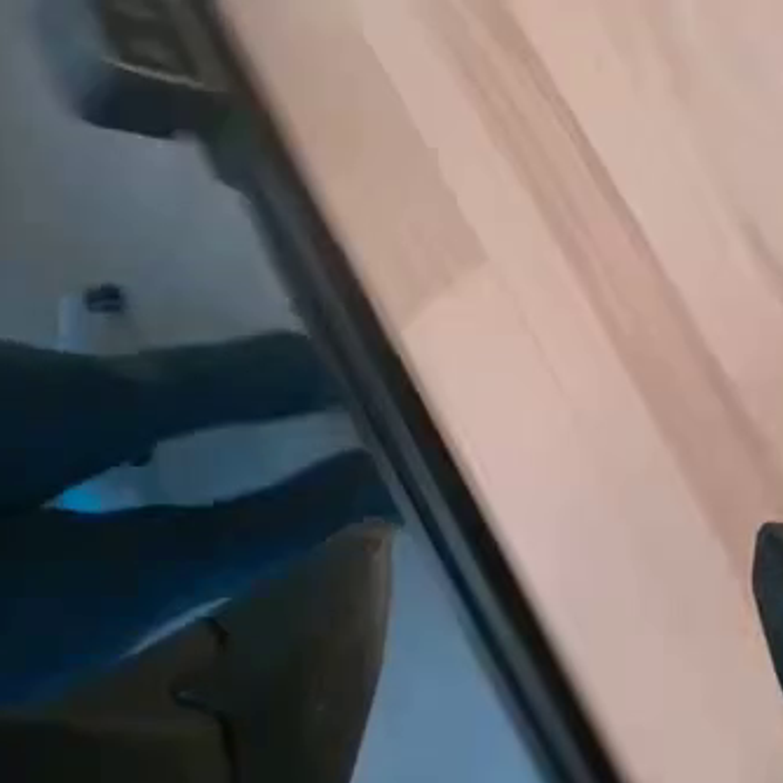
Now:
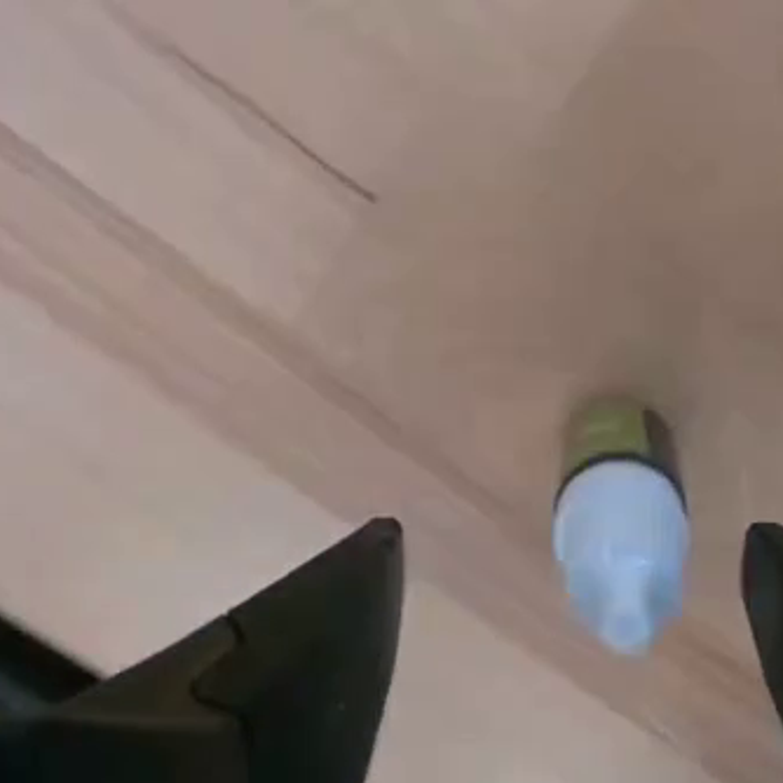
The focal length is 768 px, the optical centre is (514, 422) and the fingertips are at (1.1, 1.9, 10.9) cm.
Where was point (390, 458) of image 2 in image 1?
[754, 482]
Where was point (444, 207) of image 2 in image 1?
out of view
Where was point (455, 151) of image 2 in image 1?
out of view
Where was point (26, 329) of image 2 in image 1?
[587, 329]
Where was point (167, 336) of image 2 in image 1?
[664, 365]
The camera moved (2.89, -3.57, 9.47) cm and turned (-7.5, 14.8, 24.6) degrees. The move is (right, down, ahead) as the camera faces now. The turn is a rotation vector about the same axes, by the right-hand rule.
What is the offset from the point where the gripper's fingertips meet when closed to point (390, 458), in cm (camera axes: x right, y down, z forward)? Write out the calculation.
Same point in image 1: (754, 482)
Lens distortion: small
With the camera's turn undone = (754, 482) rotated by (7.5, -14.8, -24.6) degrees = (537, 323)
Shift in x = 537 - 390 = 147 px
Pixels from centre = 537 - 514 = 23 px
Depth = (focal length * move right - pixels from centre * move ahead) / shift = (768 * 2.89 - 23 * 9.47) / 147 = (2219.52 - 217.81) / 147 = 2001.71 / 147 = 13.6 cm
Right of the camera = (x - centre x) * depth / focal length = (390 - 514) * 13.6 / 768 = -2.2 cm
Down from the camera = (y - centre y) * depth / focal length = (458 - 422) * 13.6 / 768 = 0.6 cm
From the fingertips = (right, down, depth) - fingertips = (-2.2, 0.6, 13.6) - (1.1, 1.9, 10.9) = (-3.3, -1.3, 2.7) cm
Would closing now pinch that exact spot? no
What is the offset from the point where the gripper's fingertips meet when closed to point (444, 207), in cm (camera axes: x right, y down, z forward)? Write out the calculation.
Same point in image 1: out of view, so can't triangulate
Estimated depth ~ 11.6 cm
Right of the camera = (x - centre x) * depth / focal length = (444 - 514) * 11.6 / 768 = -1.1 cm
Down from the camera = (y - centre y) * depth / focal length = (207 - 422) * 11.6 / 768 = -3.2 cm
From the fingertips = (right, down, depth) - fingertips = (-1.1, -3.2, 11.6) - (1.1, 1.9, 10.9) = (-2.2, -5.1, 0.7) cm
Would closing now pinch that exact spot? no
